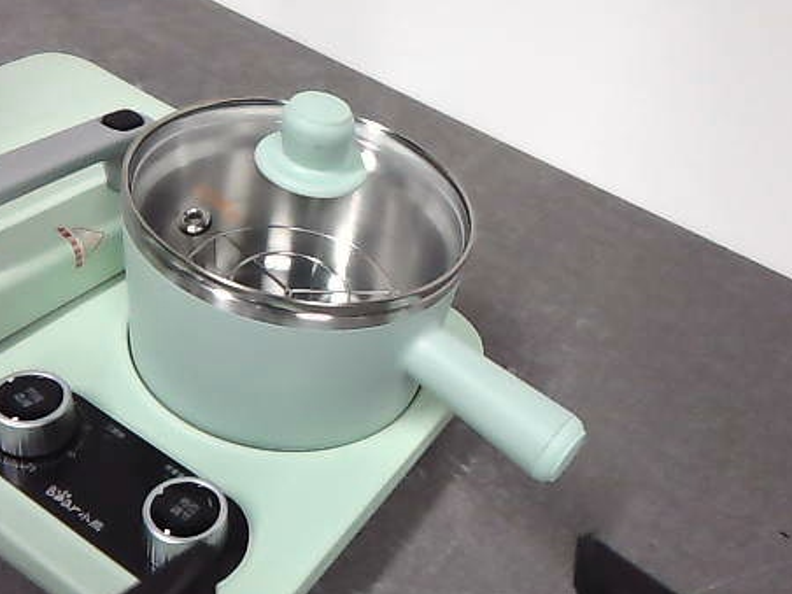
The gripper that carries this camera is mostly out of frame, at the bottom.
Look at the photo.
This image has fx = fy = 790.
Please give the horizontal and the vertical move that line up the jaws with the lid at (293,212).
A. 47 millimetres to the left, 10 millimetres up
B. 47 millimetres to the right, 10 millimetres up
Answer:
A
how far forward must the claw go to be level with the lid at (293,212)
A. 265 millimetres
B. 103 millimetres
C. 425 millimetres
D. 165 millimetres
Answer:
A
